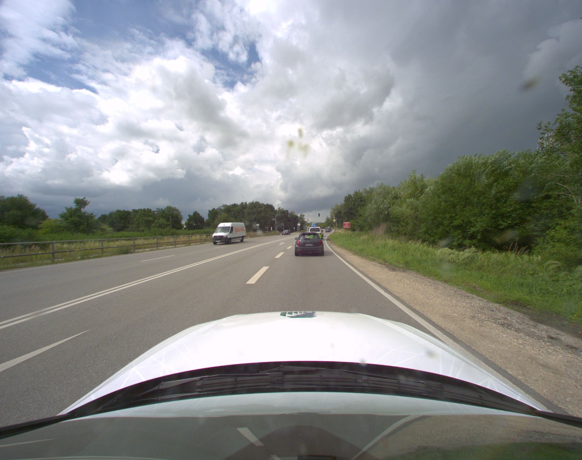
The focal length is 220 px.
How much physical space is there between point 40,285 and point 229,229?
851 inches

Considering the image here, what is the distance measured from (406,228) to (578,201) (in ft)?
42.0

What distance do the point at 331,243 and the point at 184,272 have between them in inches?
716

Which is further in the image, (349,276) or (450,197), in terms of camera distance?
(450,197)

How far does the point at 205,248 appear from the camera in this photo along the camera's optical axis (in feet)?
64.3

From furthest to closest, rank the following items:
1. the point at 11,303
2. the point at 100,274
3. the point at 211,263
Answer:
the point at 211,263 → the point at 100,274 → the point at 11,303

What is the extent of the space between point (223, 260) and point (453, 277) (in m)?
10.0

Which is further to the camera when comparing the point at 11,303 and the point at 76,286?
the point at 76,286

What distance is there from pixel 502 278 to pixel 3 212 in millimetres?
70737

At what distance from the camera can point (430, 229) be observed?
15.9 metres

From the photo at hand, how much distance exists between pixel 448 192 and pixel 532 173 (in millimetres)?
4090

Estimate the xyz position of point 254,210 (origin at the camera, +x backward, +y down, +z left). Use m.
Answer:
(-64.58, -5.44, 12.05)

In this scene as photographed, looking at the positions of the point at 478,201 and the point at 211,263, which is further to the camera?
the point at 478,201

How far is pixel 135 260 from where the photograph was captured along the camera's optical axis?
12141 mm

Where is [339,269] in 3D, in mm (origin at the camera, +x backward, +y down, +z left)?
(-8344, 1535, -1710)

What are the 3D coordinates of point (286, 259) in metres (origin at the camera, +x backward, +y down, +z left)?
(-11.43, 1.60, 0.47)

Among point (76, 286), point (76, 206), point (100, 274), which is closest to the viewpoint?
point (76, 286)

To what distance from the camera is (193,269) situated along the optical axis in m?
8.90

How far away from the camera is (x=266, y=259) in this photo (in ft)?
38.0

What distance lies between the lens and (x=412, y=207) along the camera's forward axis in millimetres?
17301

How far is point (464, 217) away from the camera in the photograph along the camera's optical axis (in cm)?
1279

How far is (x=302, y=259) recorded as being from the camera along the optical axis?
11600 mm

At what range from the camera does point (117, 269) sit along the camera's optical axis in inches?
360
